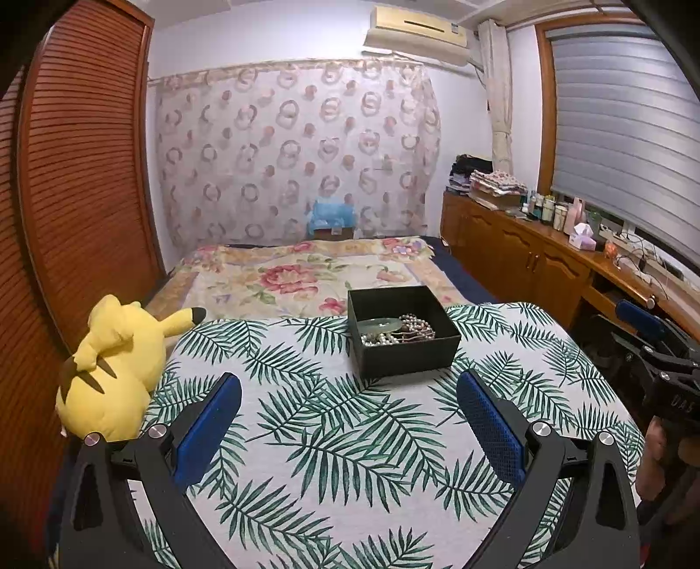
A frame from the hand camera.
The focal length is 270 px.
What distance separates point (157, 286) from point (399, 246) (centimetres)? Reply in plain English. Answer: approx 131 cm
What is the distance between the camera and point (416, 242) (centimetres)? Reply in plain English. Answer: 153 cm from the camera.
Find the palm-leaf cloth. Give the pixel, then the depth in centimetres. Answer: (350, 438), 26 cm
